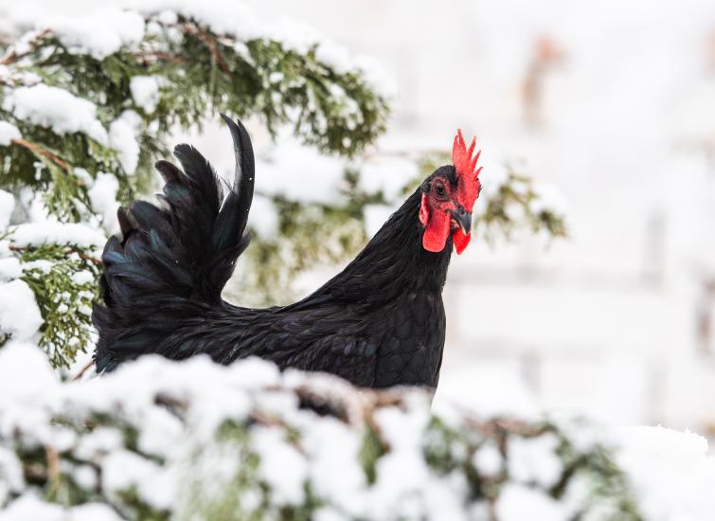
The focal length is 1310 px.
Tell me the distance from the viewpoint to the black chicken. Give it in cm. About 124 centimetres.
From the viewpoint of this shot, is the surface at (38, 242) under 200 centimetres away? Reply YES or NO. YES.
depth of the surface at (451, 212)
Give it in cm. About 126 centimetres.
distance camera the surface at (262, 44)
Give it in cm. About 139 centimetres.
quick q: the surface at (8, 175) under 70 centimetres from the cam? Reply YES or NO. NO.
